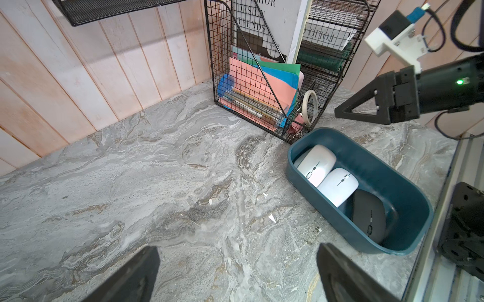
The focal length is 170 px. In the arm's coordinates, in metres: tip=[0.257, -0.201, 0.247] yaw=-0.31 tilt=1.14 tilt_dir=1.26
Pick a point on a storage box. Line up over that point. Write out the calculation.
Storage box: at (409, 212)
Where the gripper would land: (238, 281)
Error right in the image ≈ 0.328 m
Error up in the image ≈ 0.099 m
Image right, in the arm's axes = (cos(yaw), sin(yaw)) = (cos(-0.31), sin(-0.31)) = (0.952, -0.305)
Image up, in the arm's axes = (-sin(yaw), cos(yaw)) = (0.305, 0.952)
Move = error right × image right + error up × image up = 0.328 × (0.952, -0.305) + 0.099 × (0.305, 0.952) = (0.342, -0.006) m
Goal = tip + move = (0.257, -0.201) + (0.342, -0.006) = (0.599, -0.207) m
Distance to move = √(0.342² + (-0.006)²) = 0.342 m
Lined up to begin with (within 0.02 m)? 0.342 ≥ 0.02, so no
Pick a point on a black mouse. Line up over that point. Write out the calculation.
Black mouse: at (368, 218)
Where the gripper would land: (238, 281)
Error right in the image ≈ 0.247 m
Error up in the image ≈ 0.088 m
Image right, in the arm's axes = (cos(yaw), sin(yaw)) = (cos(-0.31), sin(-0.31)) = (0.952, -0.305)
Image up, in the arm's axes = (-sin(yaw), cos(yaw)) = (0.305, 0.952)
Move = error right × image right + error up × image up = 0.247 × (0.952, -0.305) + 0.088 × (0.305, 0.952) = (0.262, 0.008) m
Goal = tip + move = (0.257, -0.201) + (0.262, 0.008) = (0.519, -0.193) m
Distance to move = √(0.262² + 0.008²) = 0.262 m
Lined up to begin with (within 0.02 m)? 0.262 ≥ 0.02, so no
